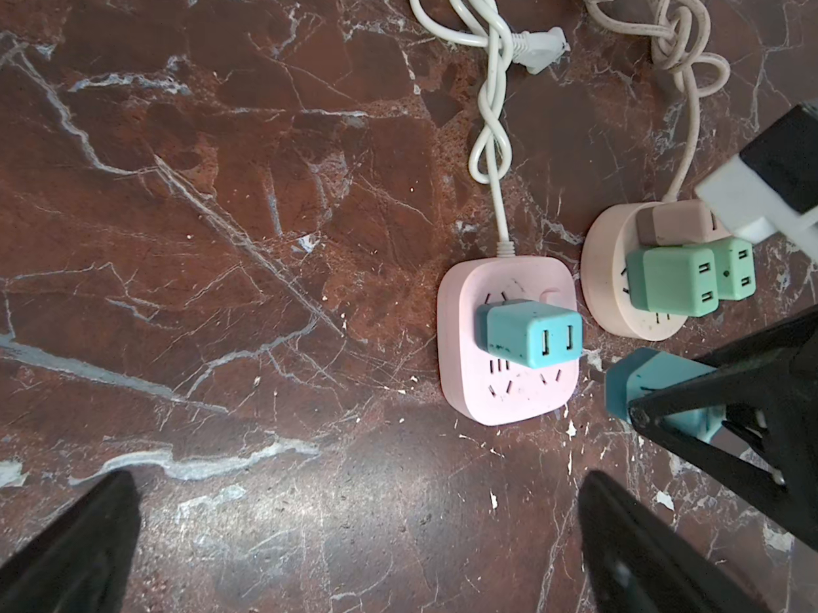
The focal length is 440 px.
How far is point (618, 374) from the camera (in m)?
0.24
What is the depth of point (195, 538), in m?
0.24
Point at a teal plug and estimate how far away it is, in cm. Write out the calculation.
Pixel: (532, 332)
Edges: (484, 334), (582, 334)
Size in the image = 582 - 484 = 98 px
True size ~ 5.2 cm
Depth = focal length * true size / size in the image = 440 * 5.2 / 98 = 23.3 cm
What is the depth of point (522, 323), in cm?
23.5
